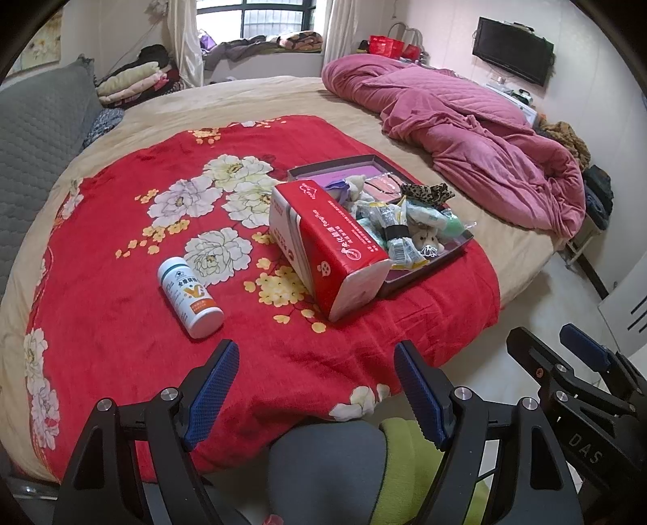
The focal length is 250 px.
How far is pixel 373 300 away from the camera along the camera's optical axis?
1.077 ft

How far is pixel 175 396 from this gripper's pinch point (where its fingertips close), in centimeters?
7.9

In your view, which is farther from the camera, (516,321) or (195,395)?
(516,321)

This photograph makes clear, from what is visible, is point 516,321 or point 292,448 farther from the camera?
point 516,321

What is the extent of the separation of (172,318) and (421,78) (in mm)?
1181

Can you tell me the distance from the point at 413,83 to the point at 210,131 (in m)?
0.800

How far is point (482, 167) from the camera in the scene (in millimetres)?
484

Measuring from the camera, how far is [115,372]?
21.7cm

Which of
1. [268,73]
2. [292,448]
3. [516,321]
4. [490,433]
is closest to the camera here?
[490,433]

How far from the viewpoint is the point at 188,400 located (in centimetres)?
7.3

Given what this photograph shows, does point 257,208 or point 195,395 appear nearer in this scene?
point 195,395

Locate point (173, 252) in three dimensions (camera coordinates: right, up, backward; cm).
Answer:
(-23.1, 3.8, -34.7)

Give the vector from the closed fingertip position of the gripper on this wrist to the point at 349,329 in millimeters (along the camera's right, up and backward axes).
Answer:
(35, -27, -154)

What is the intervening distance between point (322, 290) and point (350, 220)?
0.094 m

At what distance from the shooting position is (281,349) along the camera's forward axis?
0.257m

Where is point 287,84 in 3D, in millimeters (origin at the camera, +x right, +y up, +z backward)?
(-196, 1181, -1195)

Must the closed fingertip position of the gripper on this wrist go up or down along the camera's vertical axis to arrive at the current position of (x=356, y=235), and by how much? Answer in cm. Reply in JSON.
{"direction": "up", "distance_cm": 8.1}

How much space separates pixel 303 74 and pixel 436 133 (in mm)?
2775

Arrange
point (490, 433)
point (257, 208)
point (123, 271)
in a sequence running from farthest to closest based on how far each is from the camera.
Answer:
point (257, 208) → point (123, 271) → point (490, 433)

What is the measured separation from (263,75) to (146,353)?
10.202 ft

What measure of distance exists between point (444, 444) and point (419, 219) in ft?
1.109

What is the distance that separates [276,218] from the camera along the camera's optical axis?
33.5 cm

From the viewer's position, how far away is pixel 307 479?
0.591ft

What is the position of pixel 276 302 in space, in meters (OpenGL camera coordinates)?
(-0.054, -0.033, -0.313)

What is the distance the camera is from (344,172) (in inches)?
20.14

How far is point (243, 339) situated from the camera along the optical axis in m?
0.264

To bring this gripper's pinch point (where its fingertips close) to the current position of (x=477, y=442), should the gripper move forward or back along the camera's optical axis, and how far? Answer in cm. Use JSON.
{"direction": "back", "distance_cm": 7.9}
